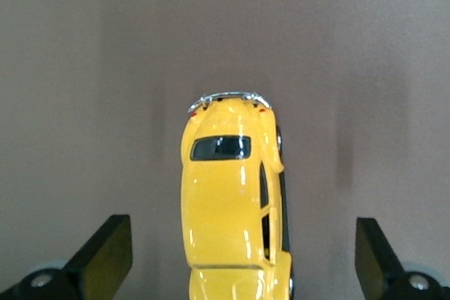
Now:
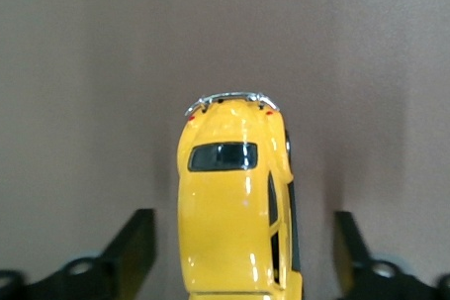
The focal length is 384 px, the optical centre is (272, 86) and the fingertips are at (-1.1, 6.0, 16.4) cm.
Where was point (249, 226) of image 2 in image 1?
[243, 210]
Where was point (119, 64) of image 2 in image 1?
[129, 58]
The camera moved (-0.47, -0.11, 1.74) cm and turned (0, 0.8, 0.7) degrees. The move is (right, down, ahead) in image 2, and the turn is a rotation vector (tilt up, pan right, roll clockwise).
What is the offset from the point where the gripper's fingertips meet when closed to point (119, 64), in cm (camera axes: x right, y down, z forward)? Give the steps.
Same point in image 1: (129, 58)
Lens distortion: small
Without the rotation = (129, 58) rotated by (0, -0.8, -0.7) degrees = (123, 60)
Parallax in x = 123 - 119 = 4 px, too small to triangulate
Depth ≈ 17.9 cm
Right of the camera = (x - centre x) * depth / focal length = (119 - 272) * 17.9 / 384 = -7.1 cm
Down from the camera = (y - centre y) * depth / focal length = (64 - 86) * 17.9 / 384 = -1.0 cm
From the fingertips = (right, down, depth) - fingertips = (-7.1, -1.0, 17.9) - (-1.1, 6.0, 16.4) = (-6.0, -7.0, 1.5) cm
Between the fingers? no
